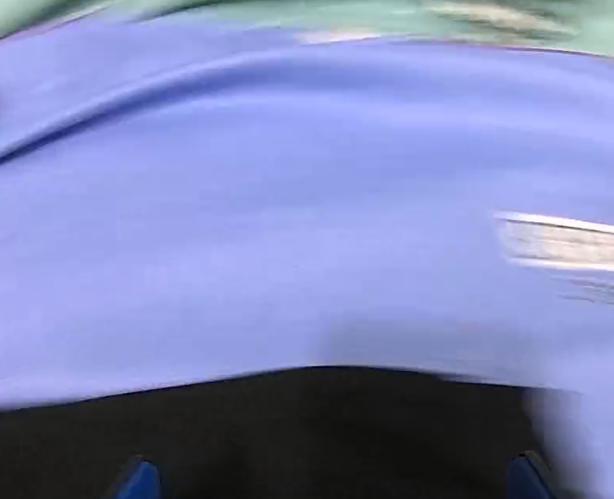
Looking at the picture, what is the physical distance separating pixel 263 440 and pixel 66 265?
0.13 meters

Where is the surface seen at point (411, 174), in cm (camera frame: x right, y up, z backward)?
(5.9, 4.4, -27.2)

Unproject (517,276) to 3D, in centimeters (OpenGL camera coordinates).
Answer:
(11.2, -1.2, -24.2)

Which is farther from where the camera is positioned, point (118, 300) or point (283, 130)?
point (283, 130)

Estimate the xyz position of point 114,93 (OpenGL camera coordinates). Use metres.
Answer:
(-0.121, 0.102, -0.279)

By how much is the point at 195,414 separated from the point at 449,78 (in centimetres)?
27.3

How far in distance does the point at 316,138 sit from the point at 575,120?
0.21 metres

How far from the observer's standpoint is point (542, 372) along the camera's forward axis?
20.7cm

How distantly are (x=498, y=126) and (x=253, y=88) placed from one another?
0.17 meters

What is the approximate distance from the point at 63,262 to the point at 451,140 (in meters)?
0.23

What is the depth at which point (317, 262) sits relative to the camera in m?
0.23

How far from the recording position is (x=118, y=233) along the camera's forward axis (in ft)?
0.75

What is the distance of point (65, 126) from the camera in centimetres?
27.1

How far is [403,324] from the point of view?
214mm

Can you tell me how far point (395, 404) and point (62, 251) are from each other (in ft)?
0.57

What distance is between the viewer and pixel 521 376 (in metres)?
0.20

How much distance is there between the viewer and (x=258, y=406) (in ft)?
0.58

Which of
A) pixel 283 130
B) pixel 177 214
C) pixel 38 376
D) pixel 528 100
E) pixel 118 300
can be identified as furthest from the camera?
pixel 528 100

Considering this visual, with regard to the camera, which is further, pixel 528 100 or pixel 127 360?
pixel 528 100

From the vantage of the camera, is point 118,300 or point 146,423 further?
point 118,300

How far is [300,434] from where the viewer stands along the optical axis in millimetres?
171

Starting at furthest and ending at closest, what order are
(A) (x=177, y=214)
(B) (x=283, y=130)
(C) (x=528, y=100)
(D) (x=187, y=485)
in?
(C) (x=528, y=100) → (B) (x=283, y=130) → (A) (x=177, y=214) → (D) (x=187, y=485)

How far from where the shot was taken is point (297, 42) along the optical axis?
321mm
